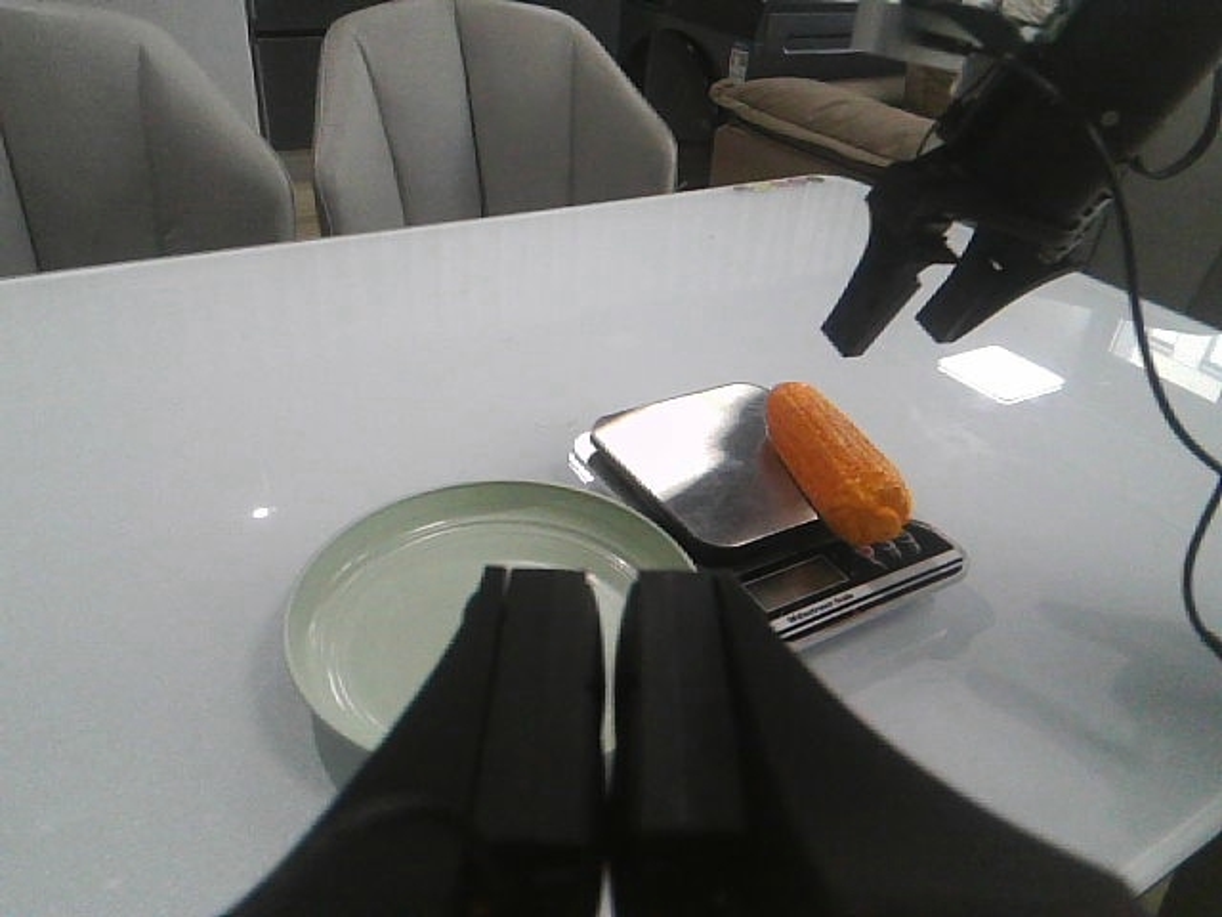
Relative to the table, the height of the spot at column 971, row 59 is 27 cm.
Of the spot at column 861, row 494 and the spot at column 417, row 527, the spot at column 417, row 527 is lower.
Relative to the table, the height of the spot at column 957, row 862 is 28 cm.
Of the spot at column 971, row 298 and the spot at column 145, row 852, the spot at column 971, row 298 is higher.
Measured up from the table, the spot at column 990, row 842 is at 28 cm.
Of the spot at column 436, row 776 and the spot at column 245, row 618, the spot at column 245, row 618 is lower.
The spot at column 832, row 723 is 28 cm above the table.
